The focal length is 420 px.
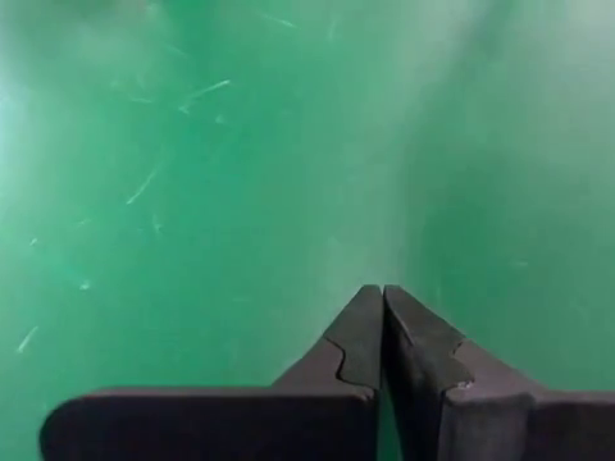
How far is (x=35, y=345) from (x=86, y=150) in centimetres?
5.6

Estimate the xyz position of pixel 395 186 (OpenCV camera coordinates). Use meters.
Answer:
(0.028, -0.014, 0.128)

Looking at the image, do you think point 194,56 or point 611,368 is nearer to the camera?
point 611,368

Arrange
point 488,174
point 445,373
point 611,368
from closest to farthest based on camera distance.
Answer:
point 445,373 → point 611,368 → point 488,174

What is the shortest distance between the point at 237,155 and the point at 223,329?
5.3 cm

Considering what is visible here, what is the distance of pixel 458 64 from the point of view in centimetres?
15.5

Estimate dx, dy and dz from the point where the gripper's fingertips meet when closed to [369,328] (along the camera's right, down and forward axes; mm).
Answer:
(-9, -2, -31)

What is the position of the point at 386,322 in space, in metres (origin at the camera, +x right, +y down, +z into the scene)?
(0.016, 0.019, 0.085)

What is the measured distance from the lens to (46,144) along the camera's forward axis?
0.418 feet

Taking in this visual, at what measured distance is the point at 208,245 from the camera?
0.116 m

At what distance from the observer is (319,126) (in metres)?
0.137

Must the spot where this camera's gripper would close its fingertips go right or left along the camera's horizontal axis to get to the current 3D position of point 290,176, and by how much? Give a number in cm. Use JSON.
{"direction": "left", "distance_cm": 2.6}

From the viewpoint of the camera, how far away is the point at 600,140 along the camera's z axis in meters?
0.143

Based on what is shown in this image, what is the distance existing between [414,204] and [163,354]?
0.081 meters

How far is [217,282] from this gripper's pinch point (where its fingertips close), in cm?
4.5

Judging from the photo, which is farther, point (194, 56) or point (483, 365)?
point (194, 56)

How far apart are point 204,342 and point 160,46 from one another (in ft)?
0.339

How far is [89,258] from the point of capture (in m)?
0.113

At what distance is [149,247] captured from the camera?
0.378 feet

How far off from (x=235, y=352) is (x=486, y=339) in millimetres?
66

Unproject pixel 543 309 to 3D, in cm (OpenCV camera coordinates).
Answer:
(6.7, 2.2, 11.1)

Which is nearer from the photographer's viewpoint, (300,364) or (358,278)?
(300,364)

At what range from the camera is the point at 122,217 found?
11.9 centimetres

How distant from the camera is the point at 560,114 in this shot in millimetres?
147

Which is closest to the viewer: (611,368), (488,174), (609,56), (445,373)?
(445,373)

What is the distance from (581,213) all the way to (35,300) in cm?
16.0

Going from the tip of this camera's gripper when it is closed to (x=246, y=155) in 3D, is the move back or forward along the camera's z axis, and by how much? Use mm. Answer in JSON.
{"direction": "forward", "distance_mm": 22}
